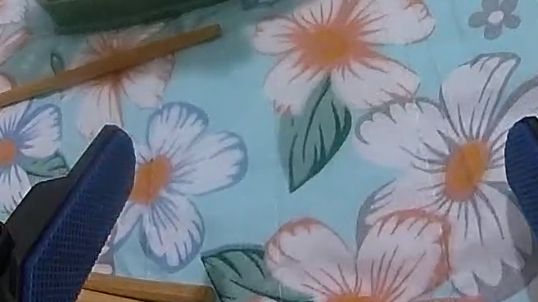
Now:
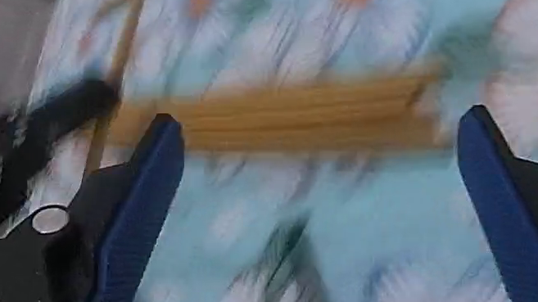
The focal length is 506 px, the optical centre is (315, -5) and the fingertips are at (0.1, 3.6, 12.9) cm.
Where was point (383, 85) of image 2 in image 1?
[151, 289]
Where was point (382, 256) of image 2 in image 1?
out of view
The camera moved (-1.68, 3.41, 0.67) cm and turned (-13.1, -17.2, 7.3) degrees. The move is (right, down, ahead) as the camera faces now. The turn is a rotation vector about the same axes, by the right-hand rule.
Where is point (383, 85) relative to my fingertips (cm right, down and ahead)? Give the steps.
Match in image 1: (151, 289)
Lens distortion: too large to triangulate
Depth ~ 15.7 cm
Right of the camera = (x - centre x) * depth / focal length = (383 - 315) * 15.7 / 506 = 2.1 cm
Down from the camera = (y - centre y) * depth / focal length = (85 - (-5)) * 15.7 / 506 = 2.8 cm
Offset = (right, down, depth) - fingertips = (2.1, 2.8, 15.7) - (0.1, 3.6, 12.9) = (2.0, -0.8, 2.8) cm
If I closed now, would that point be between the fingertips? no
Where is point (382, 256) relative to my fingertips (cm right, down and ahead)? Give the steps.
Match in image 1: out of view, so can't triangulate
Depth ~ 13.1 cm
Right of the camera ~ 1.9 cm
Down from the camera ~ 7.5 cm
Offset = (right, down, depth) - fingertips = (1.9, 7.5, 13.1) - (0.1, 3.6, 12.9) = (1.8, 3.9, 0.2) cm
If I closed now, would that point be between the fingertips? no
